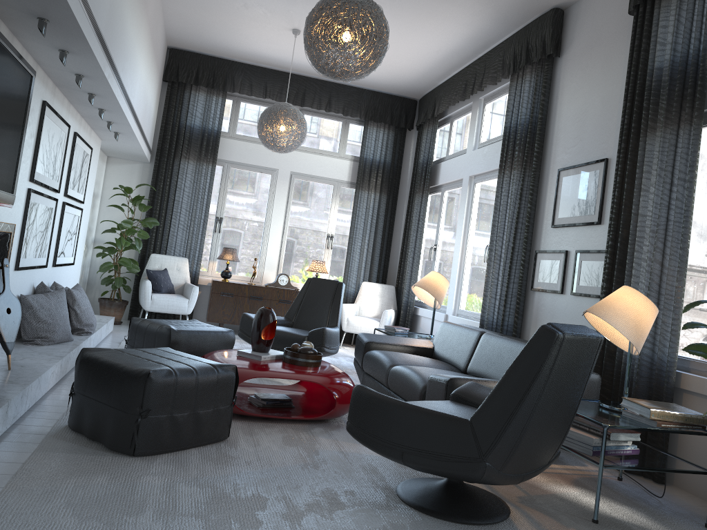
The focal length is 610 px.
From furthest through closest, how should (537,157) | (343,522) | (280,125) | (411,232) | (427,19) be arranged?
1. (411,232)
2. (280,125)
3. (427,19)
4. (537,157)
5. (343,522)

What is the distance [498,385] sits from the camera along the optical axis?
2.21m

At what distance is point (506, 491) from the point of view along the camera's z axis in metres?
2.81

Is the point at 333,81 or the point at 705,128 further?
the point at 333,81

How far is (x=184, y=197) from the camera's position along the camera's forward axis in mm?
7330

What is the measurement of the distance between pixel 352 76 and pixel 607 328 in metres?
1.98

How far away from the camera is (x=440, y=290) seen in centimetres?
542

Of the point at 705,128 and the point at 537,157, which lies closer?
the point at 705,128

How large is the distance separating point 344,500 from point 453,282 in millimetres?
4228

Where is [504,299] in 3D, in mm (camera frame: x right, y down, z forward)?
(1255, 494, 5090)

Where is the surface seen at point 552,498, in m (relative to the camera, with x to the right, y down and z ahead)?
(0.91, 1.18, 2.80)

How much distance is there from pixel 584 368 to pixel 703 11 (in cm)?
242

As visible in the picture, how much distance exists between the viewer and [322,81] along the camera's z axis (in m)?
7.75

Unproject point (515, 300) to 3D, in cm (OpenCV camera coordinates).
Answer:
(134, 50, 506)

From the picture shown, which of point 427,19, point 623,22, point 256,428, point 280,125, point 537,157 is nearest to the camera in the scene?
point 256,428

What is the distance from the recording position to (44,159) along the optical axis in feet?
13.3

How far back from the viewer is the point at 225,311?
23.2ft

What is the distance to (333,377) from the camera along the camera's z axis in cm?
359

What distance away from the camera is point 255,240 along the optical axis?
25.2ft

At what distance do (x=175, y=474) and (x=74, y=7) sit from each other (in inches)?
81.7

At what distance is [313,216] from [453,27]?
3.09 m

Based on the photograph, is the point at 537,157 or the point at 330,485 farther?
the point at 537,157

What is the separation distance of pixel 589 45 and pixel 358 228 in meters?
3.87
